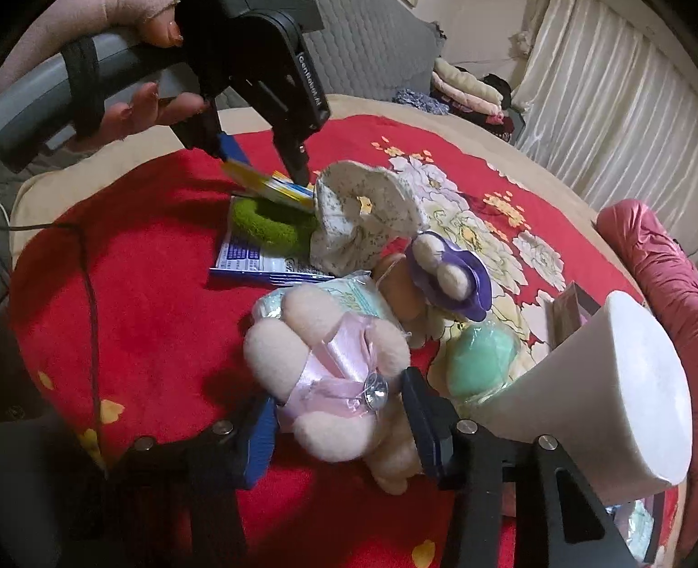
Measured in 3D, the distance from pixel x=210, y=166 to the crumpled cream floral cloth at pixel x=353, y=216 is 190 mm.
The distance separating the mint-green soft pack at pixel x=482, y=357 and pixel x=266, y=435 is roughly 119 mm.
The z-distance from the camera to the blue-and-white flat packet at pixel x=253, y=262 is 162 mm.
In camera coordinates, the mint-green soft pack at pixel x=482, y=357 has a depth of 140 mm.
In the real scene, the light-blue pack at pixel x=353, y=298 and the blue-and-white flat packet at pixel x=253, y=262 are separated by 64 mm, point to point.
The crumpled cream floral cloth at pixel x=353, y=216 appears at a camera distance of 157 mm.
